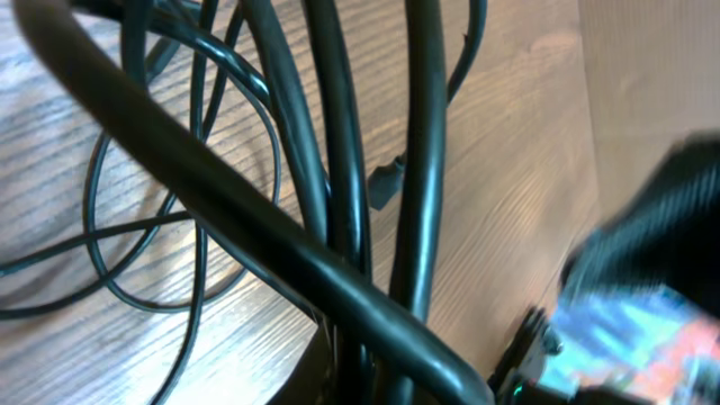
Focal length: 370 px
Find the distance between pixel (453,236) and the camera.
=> That's 40.9 cm.
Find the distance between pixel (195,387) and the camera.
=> That's 22.0 cm.
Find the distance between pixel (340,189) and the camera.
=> That's 7.0 cm.
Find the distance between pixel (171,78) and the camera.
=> That's 20.6 cm.
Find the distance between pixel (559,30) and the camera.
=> That's 61.7 cm.
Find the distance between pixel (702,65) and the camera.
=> That's 60.9 cm.
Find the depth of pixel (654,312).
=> It's about 87.4 cm away.
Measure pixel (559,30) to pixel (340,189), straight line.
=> The distance is about 70.7 cm.
